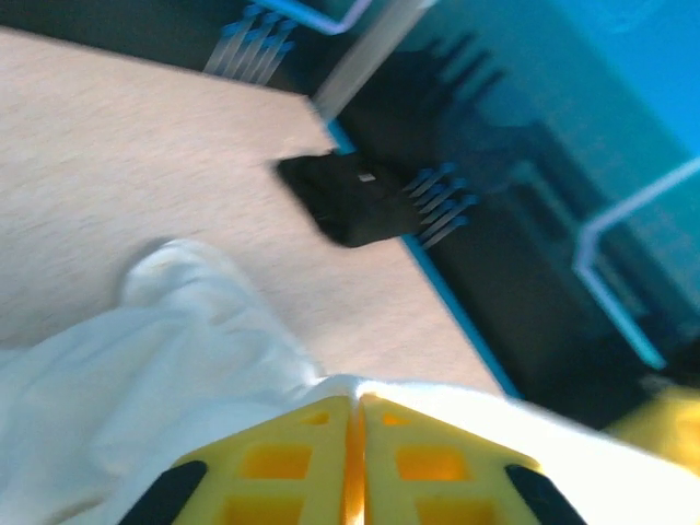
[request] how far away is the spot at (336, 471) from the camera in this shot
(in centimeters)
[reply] Approximately 6.2 cm
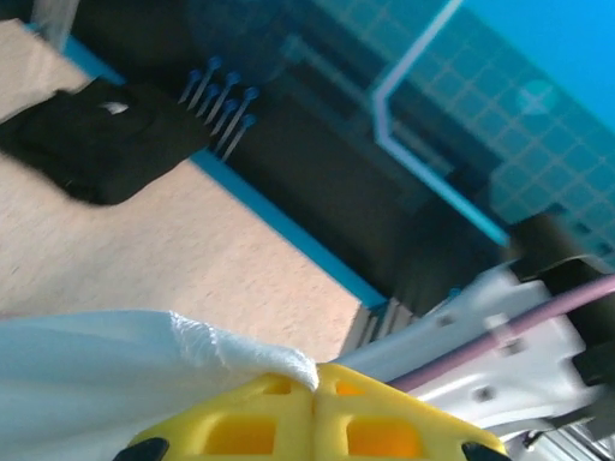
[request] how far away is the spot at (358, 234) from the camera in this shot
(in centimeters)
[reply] Approximately 76.0 cm
